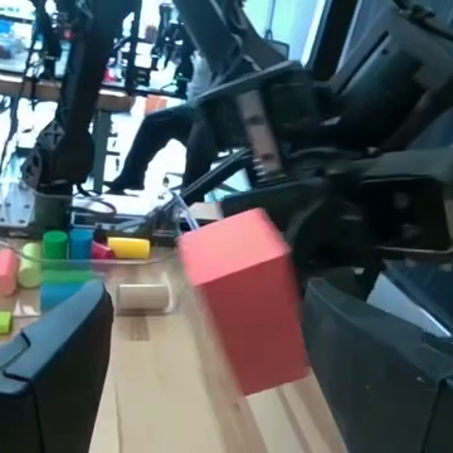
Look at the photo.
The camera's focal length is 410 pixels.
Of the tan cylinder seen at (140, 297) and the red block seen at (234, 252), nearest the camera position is the red block.
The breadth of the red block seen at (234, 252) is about 30 mm.
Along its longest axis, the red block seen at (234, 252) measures 66 mm.
